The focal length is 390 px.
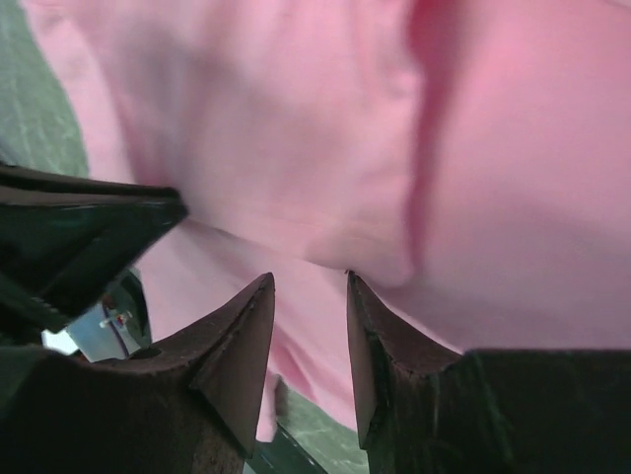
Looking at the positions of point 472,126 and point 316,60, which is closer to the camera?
point 472,126

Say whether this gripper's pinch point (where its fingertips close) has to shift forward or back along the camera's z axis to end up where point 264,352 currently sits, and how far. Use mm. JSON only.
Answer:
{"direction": "back", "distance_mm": 21}

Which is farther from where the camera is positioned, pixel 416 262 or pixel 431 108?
pixel 416 262

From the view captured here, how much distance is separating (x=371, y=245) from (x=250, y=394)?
65mm

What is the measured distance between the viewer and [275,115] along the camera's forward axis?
0.149 meters

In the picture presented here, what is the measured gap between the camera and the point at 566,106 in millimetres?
89

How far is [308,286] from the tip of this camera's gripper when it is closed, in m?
0.035

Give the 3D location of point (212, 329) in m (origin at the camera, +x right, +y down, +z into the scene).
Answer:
(-0.026, 0.022, 0.091)

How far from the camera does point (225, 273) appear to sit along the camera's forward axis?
0.234 m

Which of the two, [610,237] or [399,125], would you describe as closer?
[610,237]

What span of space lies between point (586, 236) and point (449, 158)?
4.1 cm

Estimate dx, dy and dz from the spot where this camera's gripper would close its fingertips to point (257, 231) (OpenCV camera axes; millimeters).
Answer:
(-26, -20, 35)

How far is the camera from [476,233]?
0.391 feet

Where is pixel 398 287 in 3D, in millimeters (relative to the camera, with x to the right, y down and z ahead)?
(29, 20, 148)

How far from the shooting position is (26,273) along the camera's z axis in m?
0.169

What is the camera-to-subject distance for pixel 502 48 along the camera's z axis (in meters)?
0.092

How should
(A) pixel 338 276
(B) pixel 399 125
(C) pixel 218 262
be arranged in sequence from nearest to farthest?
(B) pixel 399 125
(A) pixel 338 276
(C) pixel 218 262

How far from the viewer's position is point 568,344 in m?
0.116

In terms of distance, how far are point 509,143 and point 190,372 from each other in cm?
9.2

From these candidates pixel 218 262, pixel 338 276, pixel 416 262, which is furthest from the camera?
pixel 218 262

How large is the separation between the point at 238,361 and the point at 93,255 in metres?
0.136

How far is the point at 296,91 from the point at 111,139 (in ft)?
0.551

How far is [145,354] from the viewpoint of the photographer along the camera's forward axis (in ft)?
0.247

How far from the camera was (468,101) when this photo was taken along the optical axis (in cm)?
10.3

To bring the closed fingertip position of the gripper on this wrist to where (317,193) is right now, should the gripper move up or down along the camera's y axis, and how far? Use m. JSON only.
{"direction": "up", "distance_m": 0.035}

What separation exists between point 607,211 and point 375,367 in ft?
0.229

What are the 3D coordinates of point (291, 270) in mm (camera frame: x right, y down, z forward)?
(-15, 17, 186)
